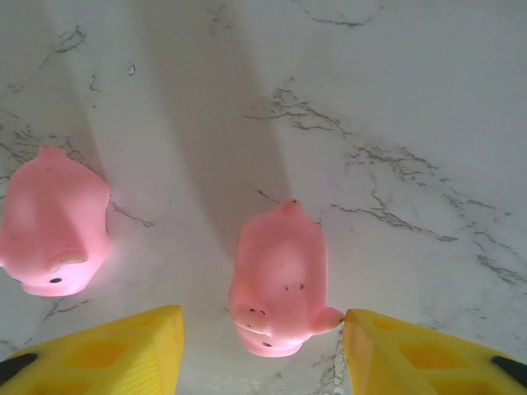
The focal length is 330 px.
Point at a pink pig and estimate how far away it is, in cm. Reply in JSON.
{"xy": [278, 309], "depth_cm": 9.4}
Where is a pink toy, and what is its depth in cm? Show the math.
Location: (53, 236)
Edges: (55, 146), (55, 295)
Size in the image = 295 - 146 = 149 px
Actual size ≈ 4.8 cm
Distance = focal length × actual size / size in the image = 330 × 4.8 / 149 = 10.6 cm
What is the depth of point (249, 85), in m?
0.123
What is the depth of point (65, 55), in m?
0.125
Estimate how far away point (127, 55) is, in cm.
12.4
